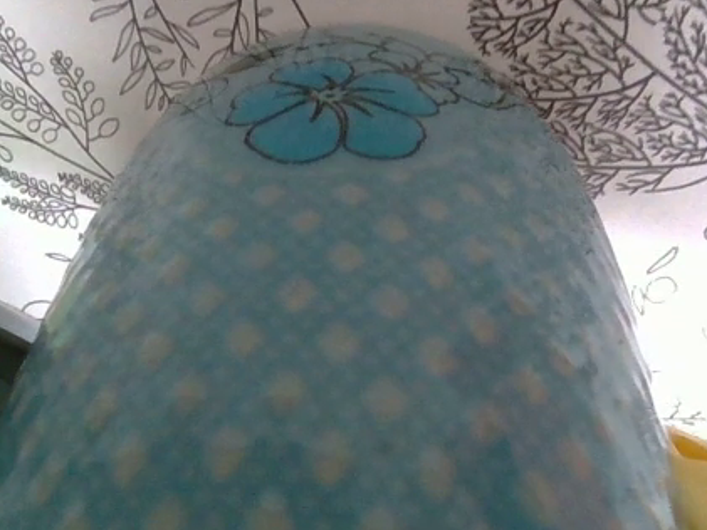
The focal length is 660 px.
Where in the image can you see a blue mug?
(343, 326)

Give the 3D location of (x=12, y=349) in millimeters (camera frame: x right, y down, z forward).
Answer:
(-75, 19, 140)

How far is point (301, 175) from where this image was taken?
7.3 centimetres

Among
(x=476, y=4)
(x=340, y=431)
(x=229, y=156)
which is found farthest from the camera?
(x=476, y=4)

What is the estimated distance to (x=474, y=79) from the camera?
0.10 meters

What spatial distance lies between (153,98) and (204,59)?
12mm

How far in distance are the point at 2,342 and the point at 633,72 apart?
0.446 feet

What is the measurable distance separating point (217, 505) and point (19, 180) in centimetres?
9.7

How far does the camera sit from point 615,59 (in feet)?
0.35

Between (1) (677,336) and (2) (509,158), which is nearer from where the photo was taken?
(2) (509,158)

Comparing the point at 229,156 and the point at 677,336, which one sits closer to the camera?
the point at 229,156

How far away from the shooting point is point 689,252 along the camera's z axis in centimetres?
12.4

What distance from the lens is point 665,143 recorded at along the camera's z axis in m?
0.11

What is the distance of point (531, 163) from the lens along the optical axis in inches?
3.52

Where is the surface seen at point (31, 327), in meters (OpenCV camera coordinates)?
(-0.071, 0.014, 0.141)

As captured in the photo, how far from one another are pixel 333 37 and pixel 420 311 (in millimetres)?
59

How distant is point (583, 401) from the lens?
0.06 m

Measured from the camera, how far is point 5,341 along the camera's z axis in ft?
0.46
